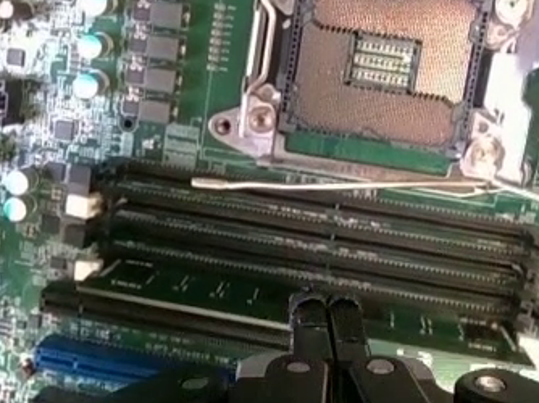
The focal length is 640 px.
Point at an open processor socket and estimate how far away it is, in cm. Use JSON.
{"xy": [386, 63], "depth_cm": 20.0}
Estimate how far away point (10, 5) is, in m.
0.198
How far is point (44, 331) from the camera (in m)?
0.226
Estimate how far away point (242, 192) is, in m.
0.207
